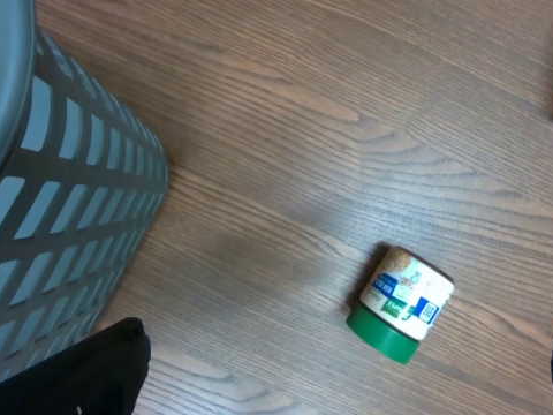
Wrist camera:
Query: What's the approach distance from the fingertips to the grey basket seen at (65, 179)? Roughly is fine.
Result: approx. 0.07 metres
Query: Compute the x-y correction (gripper frame, no approach) needed to point the gripper at the grey basket. Roughly is fine.
Result: left: 0.11 metres, up: 0.01 metres
